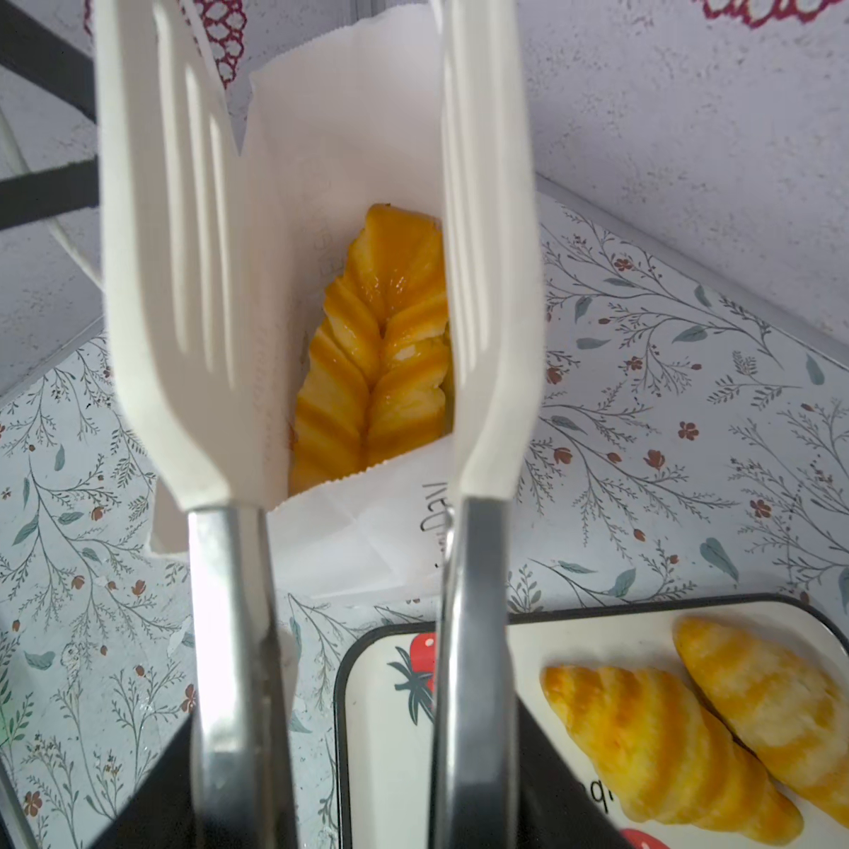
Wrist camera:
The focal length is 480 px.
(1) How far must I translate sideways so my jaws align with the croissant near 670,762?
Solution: From here, 0.183 m to the right.
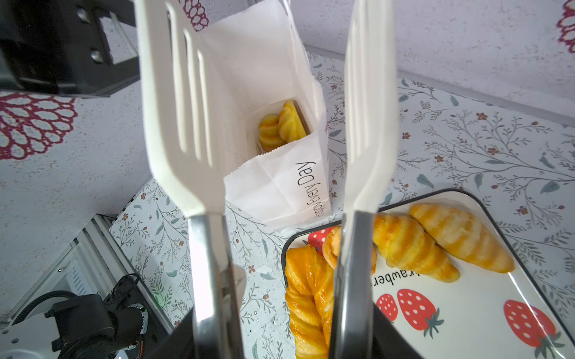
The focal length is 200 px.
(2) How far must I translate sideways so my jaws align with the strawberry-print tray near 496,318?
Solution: From here, 0.303 m to the right.
